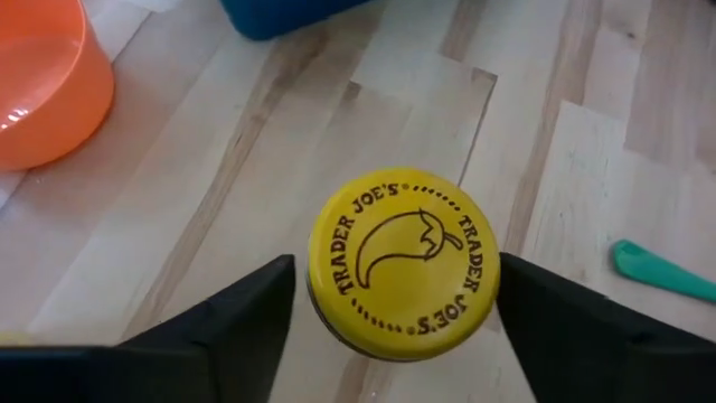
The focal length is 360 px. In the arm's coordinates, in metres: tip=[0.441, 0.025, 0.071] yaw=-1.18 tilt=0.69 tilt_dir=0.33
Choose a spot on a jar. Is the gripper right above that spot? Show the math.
Jar: at (403, 263)
Spot straight below the gripper: (394, 268)
Error right in the image ~ -0.001 m
Error up in the image ~ -0.003 m
Image right, in the arm's axes = (cos(yaw), sin(yaw)) = (cos(-1.18), sin(-1.18)) = (0.381, -0.925)
Image up, in the arm's axes = (-sin(yaw), cos(yaw)) = (0.925, 0.381)
Move = error right * image right + error up * image up = -0.001 * (0.381, -0.925) + (-0.003) * (0.925, 0.381) = (-0.003, 0.000) m
Goal = tip + move = (0.441, 0.025) + (-0.003, 0.000) = (0.438, 0.025) m
Distance to move = sqrt((-0.003)**2 + 0.000**2) = 0.003 m
Lined up (within 0.02 m)? 0.003 < 0.02, so yes
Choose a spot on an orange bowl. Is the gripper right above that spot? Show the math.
Orange bowl: at (39, 78)
Spot straight below the gripper: (394, 268)
Error right in the image ~ -0.202 m
Error up in the image ~ 0.127 m
Image right, in the arm's axes = (cos(yaw), sin(yaw)) = (cos(-1.18), sin(-1.18)) = (0.381, -0.925)
Image up, in the arm's axes = (-sin(yaw), cos(yaw)) = (0.925, 0.381)
Move = error right * image right + error up * image up = -0.202 * (0.381, -0.925) + 0.127 * (0.925, 0.381) = (0.041, 0.235) m
Goal = tip + move = (0.441, 0.025) + (0.041, 0.235) = (0.482, 0.260) m
Distance to move = sqrt(0.041**2 + 0.235**2) = 0.239 m
Lined up (within 0.02 m)? 0.239 >= 0.02, so no
